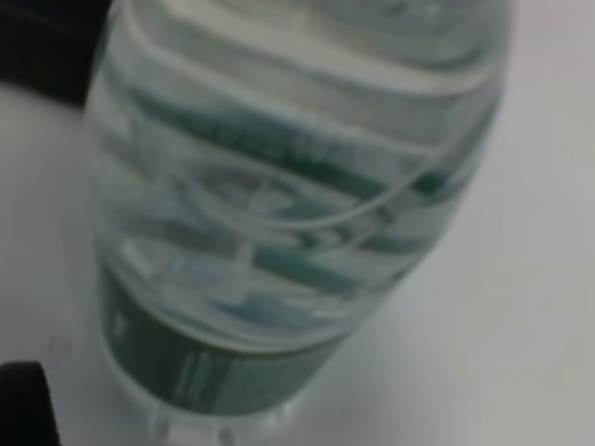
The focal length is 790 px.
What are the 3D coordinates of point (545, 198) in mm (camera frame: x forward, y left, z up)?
(256, -79, 8)

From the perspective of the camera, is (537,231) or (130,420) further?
(537,231)

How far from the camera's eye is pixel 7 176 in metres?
0.220

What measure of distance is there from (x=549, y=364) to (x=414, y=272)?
0.046 metres

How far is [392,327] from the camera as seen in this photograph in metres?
0.226

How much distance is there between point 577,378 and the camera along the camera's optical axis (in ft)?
0.757

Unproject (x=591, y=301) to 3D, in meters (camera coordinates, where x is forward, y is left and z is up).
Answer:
(0.243, -0.089, -0.024)

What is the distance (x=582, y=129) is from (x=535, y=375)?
0.091m

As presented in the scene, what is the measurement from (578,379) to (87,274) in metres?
0.142

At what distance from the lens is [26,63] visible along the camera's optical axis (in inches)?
8.58

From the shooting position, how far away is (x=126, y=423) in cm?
19.9

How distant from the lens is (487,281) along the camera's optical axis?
239 mm

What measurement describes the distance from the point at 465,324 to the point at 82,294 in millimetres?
109

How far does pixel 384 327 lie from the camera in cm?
22.5

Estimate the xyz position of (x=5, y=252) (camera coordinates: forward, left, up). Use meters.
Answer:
(0.211, 0.078, -0.008)

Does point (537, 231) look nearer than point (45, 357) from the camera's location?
No

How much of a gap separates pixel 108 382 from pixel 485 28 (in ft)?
0.567

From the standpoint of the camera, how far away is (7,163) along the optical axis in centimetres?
22.2

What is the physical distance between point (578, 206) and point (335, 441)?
11.3cm

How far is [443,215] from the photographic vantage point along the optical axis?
0.243 m

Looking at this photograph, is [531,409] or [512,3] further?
[512,3]
